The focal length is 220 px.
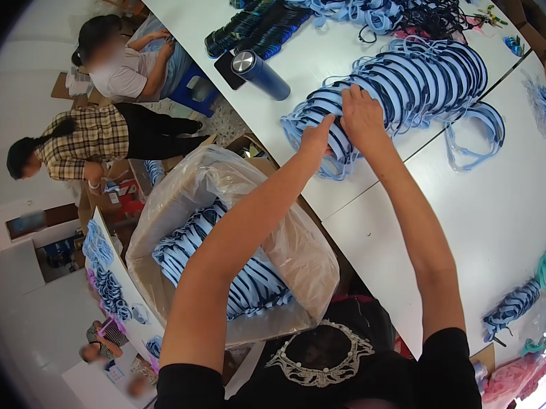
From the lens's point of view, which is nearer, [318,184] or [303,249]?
[303,249]

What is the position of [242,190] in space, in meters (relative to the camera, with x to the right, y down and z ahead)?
(-0.051, -0.024, 0.363)

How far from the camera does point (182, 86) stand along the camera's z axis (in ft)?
3.98

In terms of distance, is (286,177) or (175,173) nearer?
(286,177)

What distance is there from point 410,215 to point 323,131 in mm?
222

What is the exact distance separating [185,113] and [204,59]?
118.3cm

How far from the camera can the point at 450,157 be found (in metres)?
0.43

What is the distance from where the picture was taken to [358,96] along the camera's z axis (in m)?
0.35

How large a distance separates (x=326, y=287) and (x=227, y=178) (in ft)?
0.93

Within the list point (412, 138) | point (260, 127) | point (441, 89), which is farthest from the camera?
point (260, 127)

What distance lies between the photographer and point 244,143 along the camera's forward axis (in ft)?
2.51

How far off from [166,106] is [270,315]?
209.2cm

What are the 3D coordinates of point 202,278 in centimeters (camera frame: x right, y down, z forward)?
(-8.2, 8.5, 22.8)

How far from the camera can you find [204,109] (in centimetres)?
160.5

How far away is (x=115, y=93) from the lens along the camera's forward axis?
2.549 ft

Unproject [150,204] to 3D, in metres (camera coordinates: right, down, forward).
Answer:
(-0.311, -0.001, 0.481)

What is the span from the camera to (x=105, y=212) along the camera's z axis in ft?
5.25

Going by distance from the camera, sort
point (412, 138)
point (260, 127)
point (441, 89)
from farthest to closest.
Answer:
1. point (260, 127)
2. point (412, 138)
3. point (441, 89)

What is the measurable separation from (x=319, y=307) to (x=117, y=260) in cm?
148.6

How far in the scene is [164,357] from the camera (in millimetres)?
169

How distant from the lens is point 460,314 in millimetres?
193

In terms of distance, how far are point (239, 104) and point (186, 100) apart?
1.21 m

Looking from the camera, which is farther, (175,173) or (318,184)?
(318,184)
